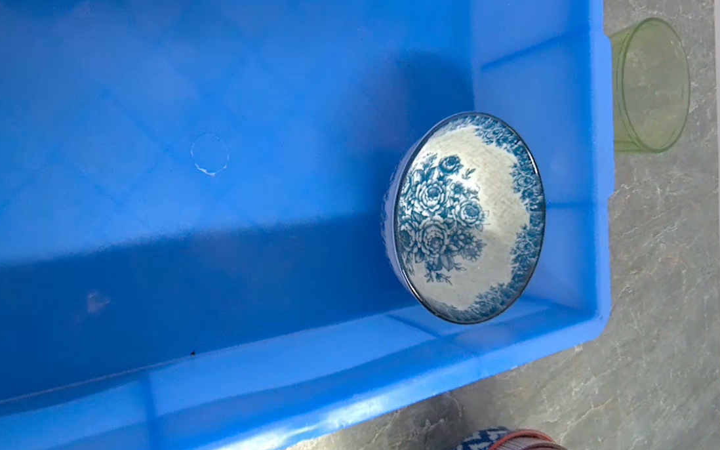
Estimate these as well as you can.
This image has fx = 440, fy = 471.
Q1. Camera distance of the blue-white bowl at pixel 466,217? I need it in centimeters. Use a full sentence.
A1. The range from the camera to the blue-white bowl at pixel 466,217 is 31.2 centimeters.

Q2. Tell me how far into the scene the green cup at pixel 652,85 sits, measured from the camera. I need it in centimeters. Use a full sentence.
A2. The green cup at pixel 652,85 lies at roughly 29.8 centimeters from the camera.

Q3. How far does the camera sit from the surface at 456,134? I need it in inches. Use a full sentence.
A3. The camera sees the surface at 456,134 at a depth of 10.7 inches.

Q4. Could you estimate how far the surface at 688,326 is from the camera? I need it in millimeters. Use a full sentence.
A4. Measured from the camera, the surface at 688,326 is 509 millimeters away.

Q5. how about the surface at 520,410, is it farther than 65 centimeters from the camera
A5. no

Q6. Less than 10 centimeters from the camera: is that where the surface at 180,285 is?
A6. no

